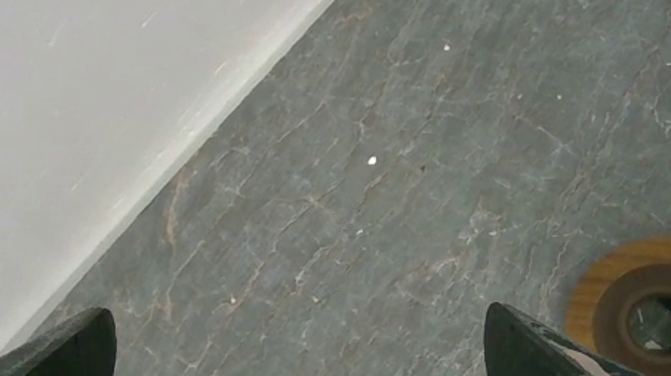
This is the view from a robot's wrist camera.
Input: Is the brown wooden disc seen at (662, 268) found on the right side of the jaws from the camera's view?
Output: Yes.
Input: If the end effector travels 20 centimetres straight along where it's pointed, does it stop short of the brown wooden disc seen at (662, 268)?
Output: No.
